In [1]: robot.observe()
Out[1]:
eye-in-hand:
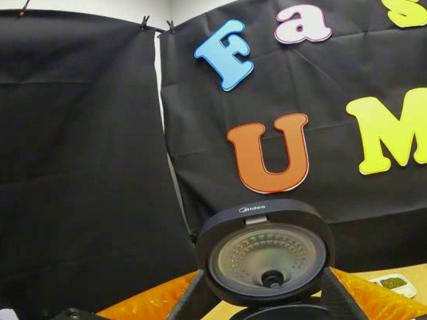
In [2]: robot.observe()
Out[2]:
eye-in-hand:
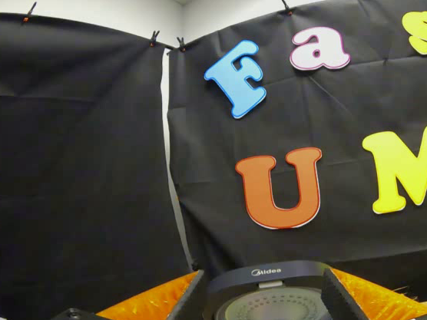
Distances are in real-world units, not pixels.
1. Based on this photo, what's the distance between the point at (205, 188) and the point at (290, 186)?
0.332 m
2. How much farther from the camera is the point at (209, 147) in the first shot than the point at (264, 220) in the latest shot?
0.189 m
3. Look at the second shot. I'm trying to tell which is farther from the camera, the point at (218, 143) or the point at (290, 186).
the point at (218, 143)
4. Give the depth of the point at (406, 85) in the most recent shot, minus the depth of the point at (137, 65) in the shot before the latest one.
-0.424 m
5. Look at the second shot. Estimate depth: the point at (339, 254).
0.628 m
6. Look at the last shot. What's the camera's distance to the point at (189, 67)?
1.065 m
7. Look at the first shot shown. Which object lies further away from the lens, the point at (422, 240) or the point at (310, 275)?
the point at (422, 240)
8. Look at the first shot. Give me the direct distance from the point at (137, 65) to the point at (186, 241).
0.903 m
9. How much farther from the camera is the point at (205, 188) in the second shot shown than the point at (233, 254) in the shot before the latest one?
0.593 m
